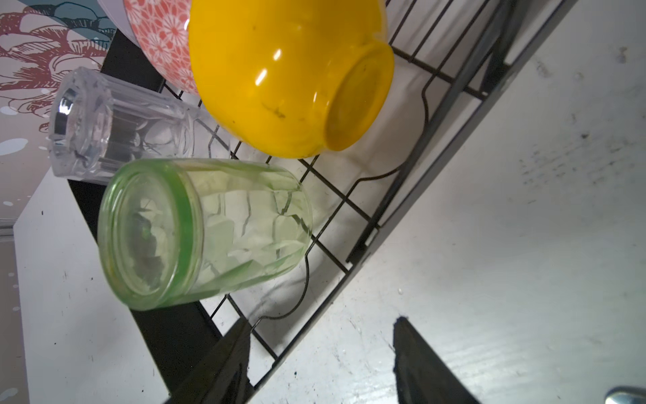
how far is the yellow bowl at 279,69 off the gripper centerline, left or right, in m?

Left 0.016 m.

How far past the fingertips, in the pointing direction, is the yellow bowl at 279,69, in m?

0.047 m.

